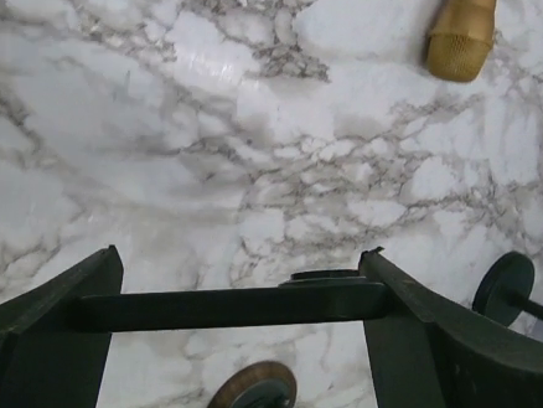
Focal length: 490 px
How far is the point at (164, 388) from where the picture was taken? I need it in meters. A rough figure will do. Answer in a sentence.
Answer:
The point at (164, 388) is at a depth of 0.36 m.
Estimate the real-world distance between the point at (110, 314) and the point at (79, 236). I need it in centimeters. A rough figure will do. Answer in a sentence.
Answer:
The distance from the point at (110, 314) to the point at (79, 236) is 20 cm.
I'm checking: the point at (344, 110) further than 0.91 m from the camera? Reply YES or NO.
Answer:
NO
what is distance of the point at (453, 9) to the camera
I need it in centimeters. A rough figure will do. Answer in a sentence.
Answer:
The depth of the point at (453, 9) is 37 cm.
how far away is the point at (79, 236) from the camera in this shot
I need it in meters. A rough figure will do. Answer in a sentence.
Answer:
In camera coordinates, the point at (79, 236) has a depth of 0.29 m.
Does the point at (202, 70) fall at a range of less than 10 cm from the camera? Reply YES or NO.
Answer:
NO
